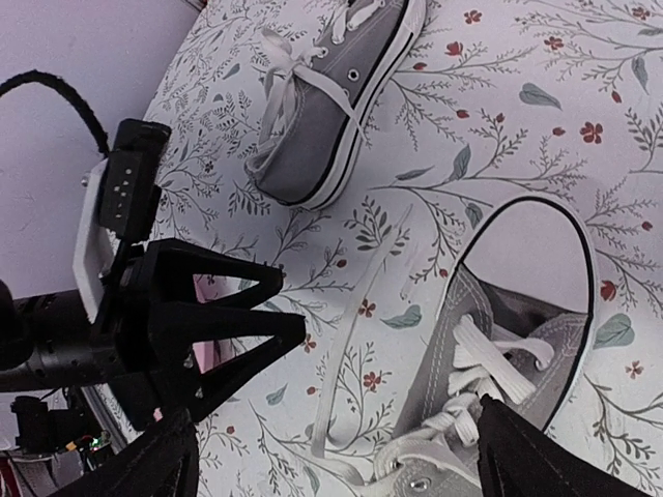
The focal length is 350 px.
point-to-point distance the surface at (521, 173)–the surface at (440, 358) (cm): 13
the surface at (99, 402) distance from viewpoint (cm): 41
depth to the surface at (440, 358) (cm): 16
the surface at (521, 173) z-depth (cm): 20
the surface at (526, 175) depth estimate (cm): 20
